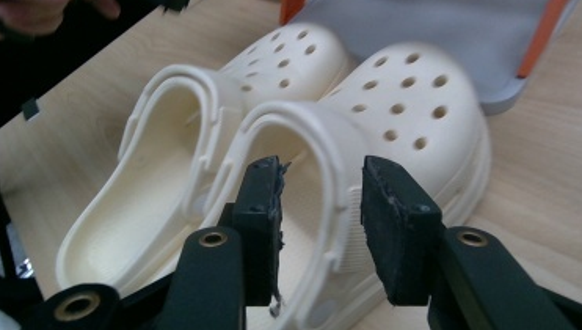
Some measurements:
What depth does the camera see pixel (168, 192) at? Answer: 0.256 meters
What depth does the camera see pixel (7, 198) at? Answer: 0.361 meters
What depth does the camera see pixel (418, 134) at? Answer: 0.176 meters
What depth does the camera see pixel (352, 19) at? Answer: 0.344 meters
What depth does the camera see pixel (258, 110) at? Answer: 0.168 meters
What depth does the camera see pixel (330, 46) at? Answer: 0.243 meters
